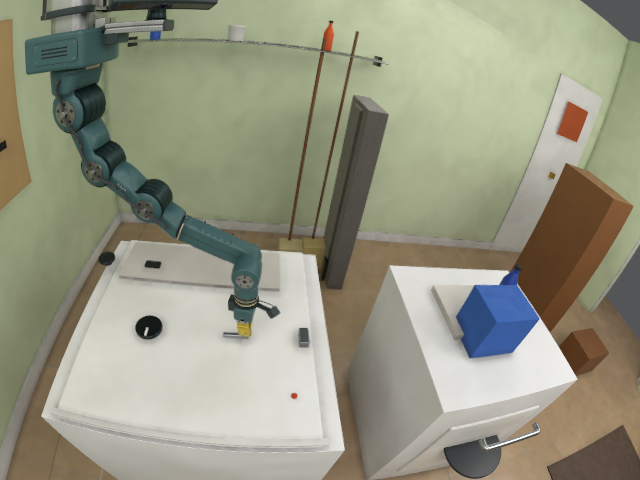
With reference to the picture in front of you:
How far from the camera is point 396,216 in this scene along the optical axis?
3.020m

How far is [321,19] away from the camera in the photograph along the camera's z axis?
6.424ft

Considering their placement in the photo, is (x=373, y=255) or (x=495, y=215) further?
(x=495, y=215)

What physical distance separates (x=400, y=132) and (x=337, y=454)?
236.6cm

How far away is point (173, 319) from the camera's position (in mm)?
966

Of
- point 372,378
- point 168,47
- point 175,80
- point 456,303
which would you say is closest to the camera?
point 456,303

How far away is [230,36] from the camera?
1.690m

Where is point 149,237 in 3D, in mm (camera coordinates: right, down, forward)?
(-1474, -22, 2605)

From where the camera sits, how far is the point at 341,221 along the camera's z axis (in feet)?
7.151

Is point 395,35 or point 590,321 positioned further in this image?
point 590,321

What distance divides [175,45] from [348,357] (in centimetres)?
245.7

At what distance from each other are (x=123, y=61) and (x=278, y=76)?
1.206 m

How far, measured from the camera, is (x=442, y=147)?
2639mm

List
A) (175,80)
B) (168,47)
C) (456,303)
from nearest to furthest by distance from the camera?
(456,303) → (168,47) → (175,80)

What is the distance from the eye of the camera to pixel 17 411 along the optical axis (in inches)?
42.63

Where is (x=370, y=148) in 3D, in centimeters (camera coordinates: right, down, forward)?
(29.3, -53.0, 185.6)

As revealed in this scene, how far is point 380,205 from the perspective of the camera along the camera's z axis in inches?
115.39

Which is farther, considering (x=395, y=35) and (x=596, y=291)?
(x=596, y=291)

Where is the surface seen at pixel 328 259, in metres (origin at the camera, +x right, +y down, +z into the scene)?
(0.063, 0.145, 2.455)

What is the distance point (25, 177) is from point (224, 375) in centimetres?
156.4

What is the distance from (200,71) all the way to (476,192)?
2646mm

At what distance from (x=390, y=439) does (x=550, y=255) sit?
1.948 meters

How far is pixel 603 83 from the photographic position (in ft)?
7.447
